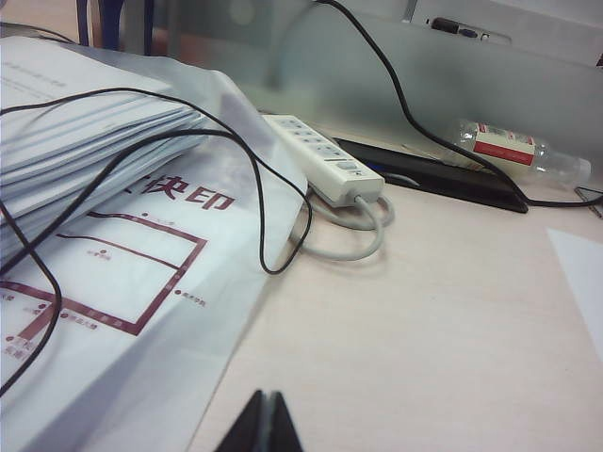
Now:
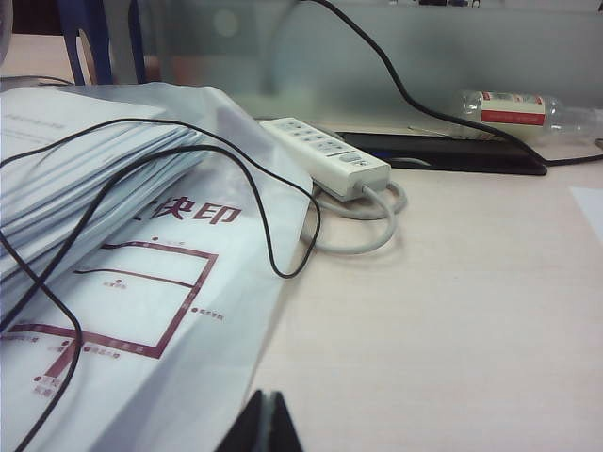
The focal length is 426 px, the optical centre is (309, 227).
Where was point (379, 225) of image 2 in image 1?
[365, 236]
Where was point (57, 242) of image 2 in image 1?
[48, 202]
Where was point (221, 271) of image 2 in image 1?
[209, 257]
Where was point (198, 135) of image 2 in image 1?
[201, 117]
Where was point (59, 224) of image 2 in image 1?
[52, 184]
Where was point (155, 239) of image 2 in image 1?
[145, 215]
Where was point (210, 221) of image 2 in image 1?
[202, 206]
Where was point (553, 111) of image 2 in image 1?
[541, 153]
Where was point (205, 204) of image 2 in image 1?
[199, 188]
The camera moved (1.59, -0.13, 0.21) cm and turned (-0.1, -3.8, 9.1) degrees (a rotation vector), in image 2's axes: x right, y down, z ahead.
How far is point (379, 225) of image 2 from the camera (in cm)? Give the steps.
Same point in image 1: (365, 236)
Lens distortion: small
With the camera's turn undone = (365, 236) rotated by (0.1, 3.8, -9.1) degrees = (395, 224)
Disparity in x = 395 - 379 = 16 px
Pixels from centre = 395 - 309 = 86 px
Depth = (focal length * move right - pixels from centre * move ahead) / disparity = (426 * 1.59 - 86 * 0.21) / 16 = (677.34 - 18.06) / 16 = 659.28 / 16 = 41.2 cm
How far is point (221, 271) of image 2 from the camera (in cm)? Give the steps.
Same point in image 1: (209, 257)
Lens distortion: small
With the camera's turn undone = (209, 257) rotated by (0.1, 3.8, -9.1) degrees = (244, 269)
Disparity in x = 244 - 221 = 23 px
Pixels from centre = 244 - 309 = -65 px
Depth = (focal length * move right - pixels from centre * move ahead) / disparity = (426 * 1.59 - (-65) * 0.21) / 23 = (677.34 - (-13.65)) / 23 = 690.99 / 23 = 30.0 cm
